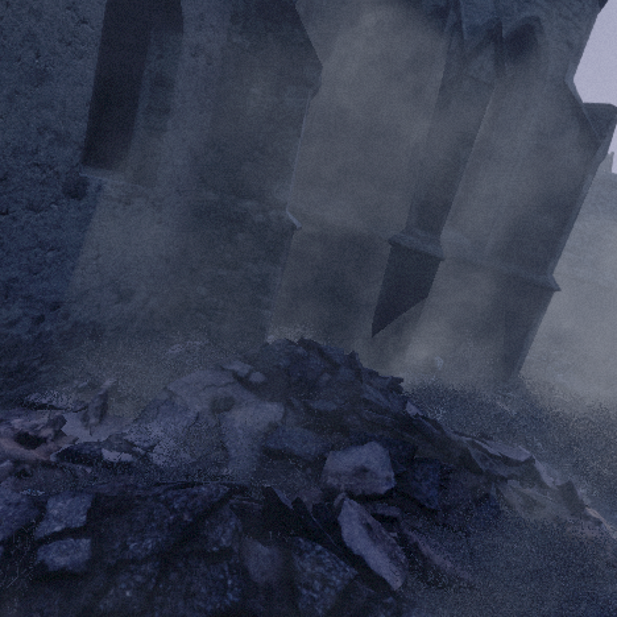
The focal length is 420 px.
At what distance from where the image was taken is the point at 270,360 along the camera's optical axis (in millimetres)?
4928

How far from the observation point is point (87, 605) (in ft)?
6.36

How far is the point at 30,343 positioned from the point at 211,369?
1.60m

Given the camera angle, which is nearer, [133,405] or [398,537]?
[398,537]

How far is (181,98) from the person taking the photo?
178 inches

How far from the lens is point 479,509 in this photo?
3.58 meters

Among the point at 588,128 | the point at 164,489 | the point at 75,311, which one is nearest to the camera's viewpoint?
the point at 164,489

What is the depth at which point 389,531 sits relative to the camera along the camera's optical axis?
122 inches

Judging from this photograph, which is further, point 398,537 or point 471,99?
point 471,99

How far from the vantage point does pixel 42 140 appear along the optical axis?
3.30 m

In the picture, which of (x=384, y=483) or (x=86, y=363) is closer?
(x=384, y=483)

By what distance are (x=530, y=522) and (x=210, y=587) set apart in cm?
309

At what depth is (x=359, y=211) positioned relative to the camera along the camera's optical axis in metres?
7.44

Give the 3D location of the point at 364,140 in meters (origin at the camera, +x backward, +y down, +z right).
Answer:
(-7.37, -2.98, 1.02)

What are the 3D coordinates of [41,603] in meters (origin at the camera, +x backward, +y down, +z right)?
(-2.04, 1.35, -1.21)

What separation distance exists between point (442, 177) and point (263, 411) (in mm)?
3954

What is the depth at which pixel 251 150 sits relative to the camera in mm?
5215

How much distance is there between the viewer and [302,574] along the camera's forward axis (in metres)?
2.13

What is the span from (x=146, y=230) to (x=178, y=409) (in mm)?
2037

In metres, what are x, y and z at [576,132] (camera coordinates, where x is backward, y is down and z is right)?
(-7.14, -3.13, 4.78)

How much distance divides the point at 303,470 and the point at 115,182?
125 inches

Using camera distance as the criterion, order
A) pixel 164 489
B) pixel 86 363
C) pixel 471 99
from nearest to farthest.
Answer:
pixel 164 489 < pixel 86 363 < pixel 471 99

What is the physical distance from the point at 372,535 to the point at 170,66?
4618mm
